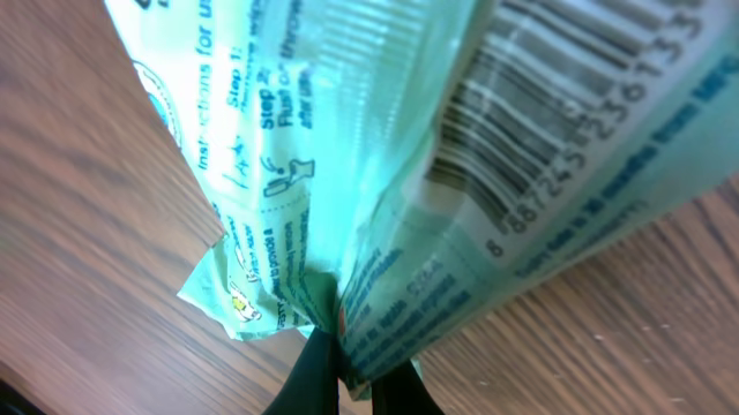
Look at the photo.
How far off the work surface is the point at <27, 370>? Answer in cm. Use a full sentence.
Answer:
Measured up from the work surface, the point at <27, 370> is at 0.0 centimetres.
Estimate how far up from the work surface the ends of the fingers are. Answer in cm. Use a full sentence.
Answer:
To bring its tips level with the work surface, the hand must descend 2.0 centimetres.
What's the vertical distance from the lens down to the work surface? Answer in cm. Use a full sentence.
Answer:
The camera is 8.7 centimetres above the work surface.
